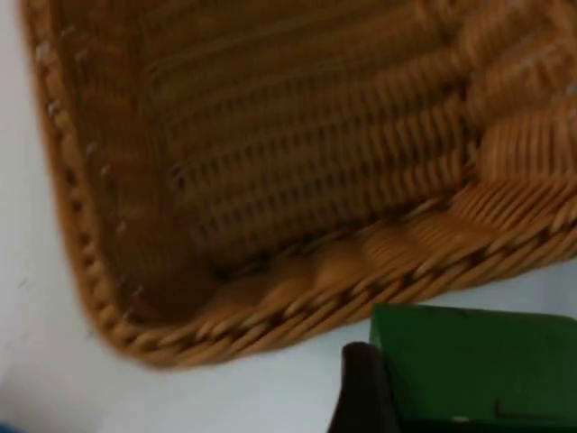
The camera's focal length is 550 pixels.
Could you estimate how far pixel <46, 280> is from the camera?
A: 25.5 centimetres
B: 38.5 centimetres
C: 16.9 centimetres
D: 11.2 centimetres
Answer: A
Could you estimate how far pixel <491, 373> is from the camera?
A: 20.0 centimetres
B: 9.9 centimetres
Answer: B
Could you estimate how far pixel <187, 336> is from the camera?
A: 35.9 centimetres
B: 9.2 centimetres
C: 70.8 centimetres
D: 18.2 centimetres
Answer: D
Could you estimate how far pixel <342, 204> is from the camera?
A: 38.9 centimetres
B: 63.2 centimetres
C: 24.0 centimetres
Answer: C
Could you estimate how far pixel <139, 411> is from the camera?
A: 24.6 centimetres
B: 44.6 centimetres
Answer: A
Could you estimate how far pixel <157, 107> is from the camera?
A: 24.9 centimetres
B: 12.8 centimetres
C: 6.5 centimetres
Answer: A
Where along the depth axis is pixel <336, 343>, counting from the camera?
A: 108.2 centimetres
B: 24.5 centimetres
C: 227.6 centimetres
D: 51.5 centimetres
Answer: B
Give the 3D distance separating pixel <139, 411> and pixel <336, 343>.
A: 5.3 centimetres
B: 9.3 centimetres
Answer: B
